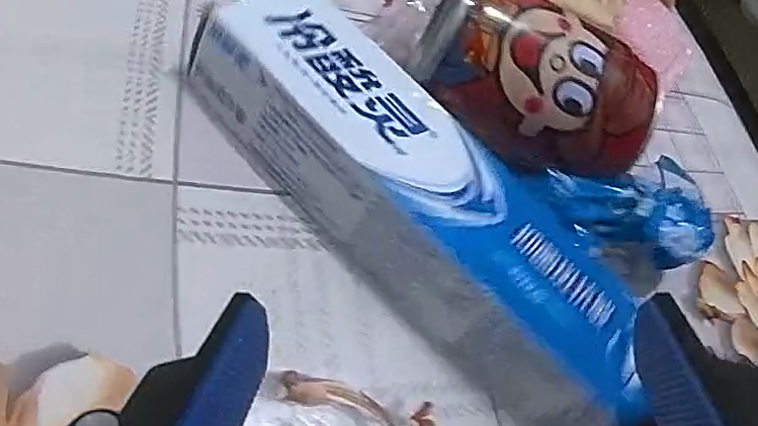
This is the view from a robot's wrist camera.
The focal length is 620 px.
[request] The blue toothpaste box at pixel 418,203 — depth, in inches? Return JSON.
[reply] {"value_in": 7.5}
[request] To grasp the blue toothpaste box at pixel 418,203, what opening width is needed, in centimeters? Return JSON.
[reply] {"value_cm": 5.9}
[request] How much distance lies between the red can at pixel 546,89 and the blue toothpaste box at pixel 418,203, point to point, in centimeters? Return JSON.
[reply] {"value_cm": 7.0}
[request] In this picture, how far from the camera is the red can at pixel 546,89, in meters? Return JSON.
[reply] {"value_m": 0.226}
